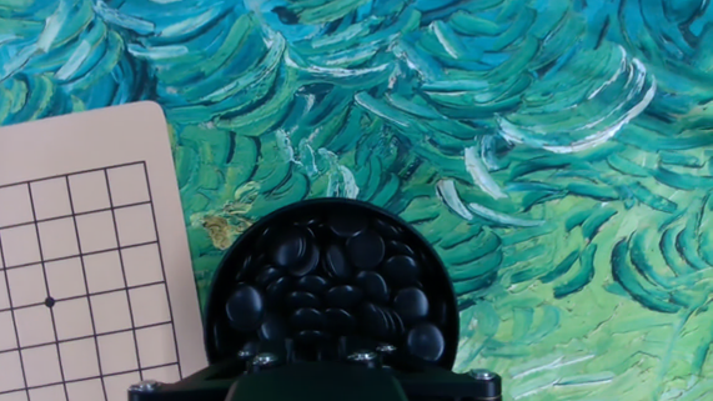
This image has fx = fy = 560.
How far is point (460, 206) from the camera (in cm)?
33.2
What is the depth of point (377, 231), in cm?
29.4
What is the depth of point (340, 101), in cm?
33.3
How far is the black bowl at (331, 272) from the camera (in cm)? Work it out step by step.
Physical size: about 12.2 cm
Opposite edges: (213, 279), (450, 284)
Size in the image = sqrt((450 - 213)^2 + (284 - 279)^2) = 237 px
Depth = focal length * physical size / size in the image = 560 * 12.2 / 237 = 28.8 cm
